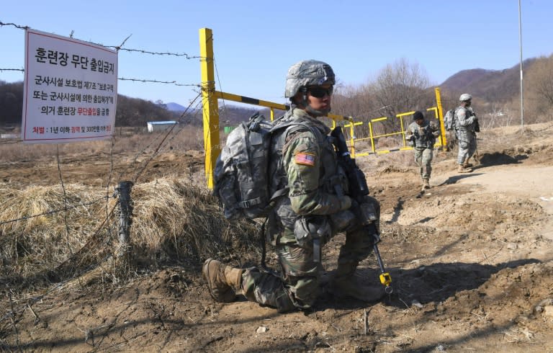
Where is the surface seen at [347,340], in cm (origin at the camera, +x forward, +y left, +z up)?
(267, -46, -106)

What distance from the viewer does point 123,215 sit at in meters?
3.54

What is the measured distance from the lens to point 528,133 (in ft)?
45.3

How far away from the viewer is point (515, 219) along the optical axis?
17.6 feet

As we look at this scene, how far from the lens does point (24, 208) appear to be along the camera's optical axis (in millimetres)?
3879

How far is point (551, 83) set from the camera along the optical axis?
977 inches

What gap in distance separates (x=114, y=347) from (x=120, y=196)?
1312mm

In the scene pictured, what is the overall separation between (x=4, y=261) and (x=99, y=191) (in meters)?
1.13

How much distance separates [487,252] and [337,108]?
838 inches

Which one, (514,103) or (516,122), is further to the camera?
(514,103)

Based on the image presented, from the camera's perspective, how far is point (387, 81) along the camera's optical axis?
2309 cm

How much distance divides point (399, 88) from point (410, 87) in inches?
21.0

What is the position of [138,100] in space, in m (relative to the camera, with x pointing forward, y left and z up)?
(58.72, 19.66, 10.83)

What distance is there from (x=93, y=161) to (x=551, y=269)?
1695 cm

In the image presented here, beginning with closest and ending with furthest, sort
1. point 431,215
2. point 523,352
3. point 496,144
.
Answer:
point 523,352
point 431,215
point 496,144

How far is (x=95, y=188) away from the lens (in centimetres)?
458

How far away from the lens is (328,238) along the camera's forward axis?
2939 mm

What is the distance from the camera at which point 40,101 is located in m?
2.81

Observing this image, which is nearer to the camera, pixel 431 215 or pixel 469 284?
pixel 469 284

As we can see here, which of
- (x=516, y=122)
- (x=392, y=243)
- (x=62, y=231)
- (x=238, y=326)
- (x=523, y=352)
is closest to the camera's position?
(x=523, y=352)

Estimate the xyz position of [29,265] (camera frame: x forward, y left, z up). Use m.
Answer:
(3.50, 2.09, -0.75)

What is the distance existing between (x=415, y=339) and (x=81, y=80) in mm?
2968

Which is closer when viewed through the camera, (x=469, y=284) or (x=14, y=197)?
(x=469, y=284)
